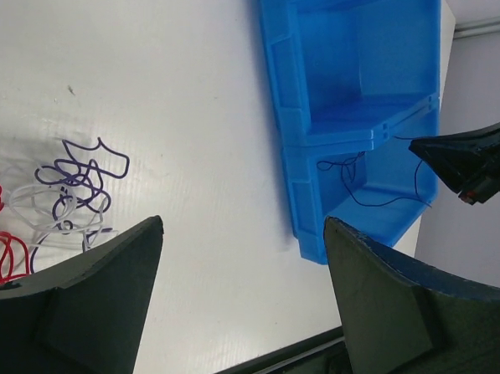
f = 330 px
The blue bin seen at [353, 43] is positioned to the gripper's right.
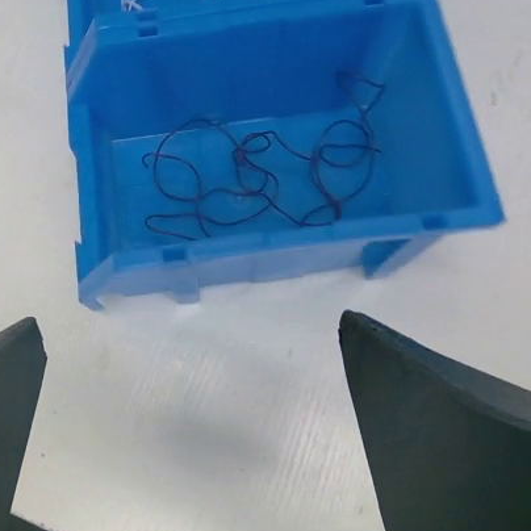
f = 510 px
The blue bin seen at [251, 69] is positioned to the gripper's right.
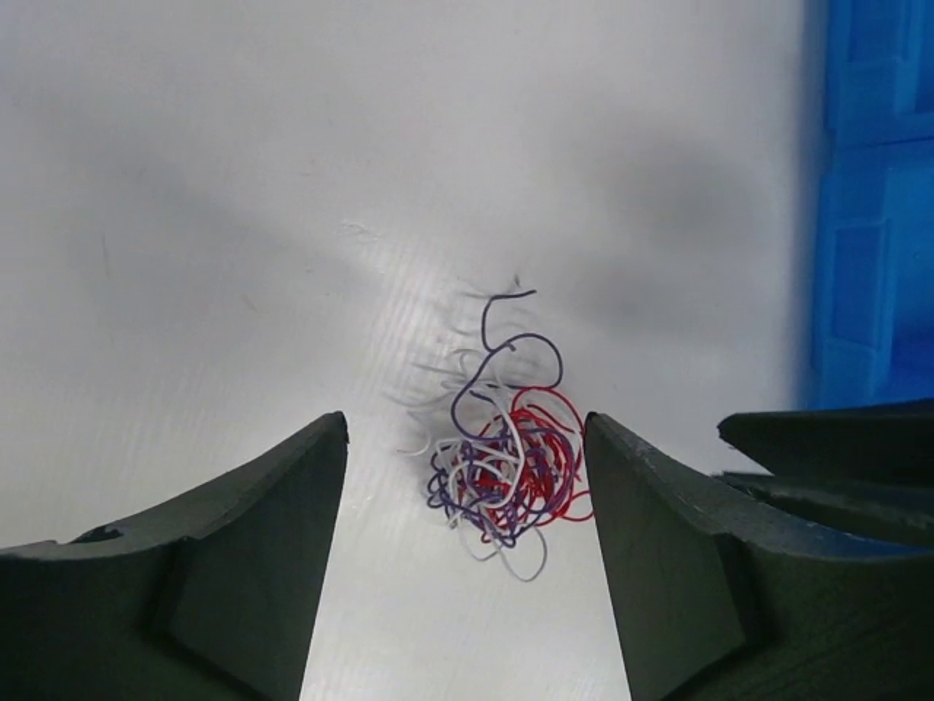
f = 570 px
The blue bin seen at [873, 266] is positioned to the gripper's right.
